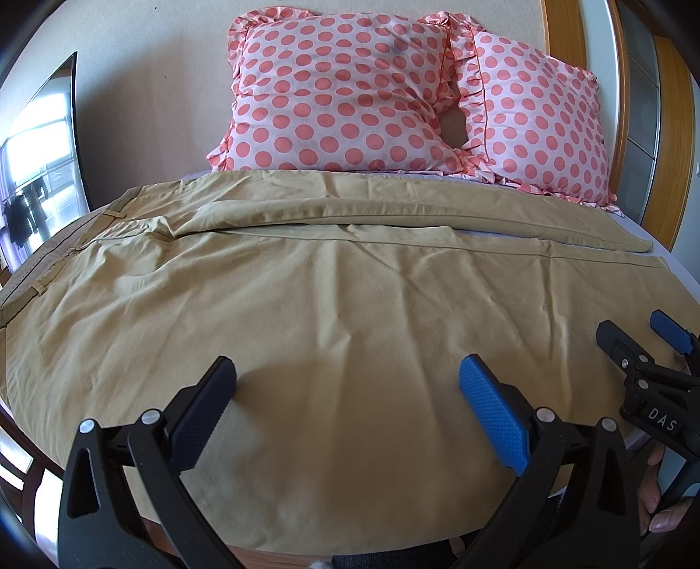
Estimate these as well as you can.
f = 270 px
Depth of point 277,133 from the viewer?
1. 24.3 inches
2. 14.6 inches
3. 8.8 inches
2. 14.6 inches
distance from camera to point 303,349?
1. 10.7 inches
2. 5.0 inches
2. 5.0 inches
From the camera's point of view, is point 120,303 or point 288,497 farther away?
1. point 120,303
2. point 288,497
1. point 120,303
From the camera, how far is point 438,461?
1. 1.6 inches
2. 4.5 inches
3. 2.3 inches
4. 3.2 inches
4. 3.2 inches
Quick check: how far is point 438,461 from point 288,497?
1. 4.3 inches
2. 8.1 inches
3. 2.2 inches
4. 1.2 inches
3. 2.2 inches
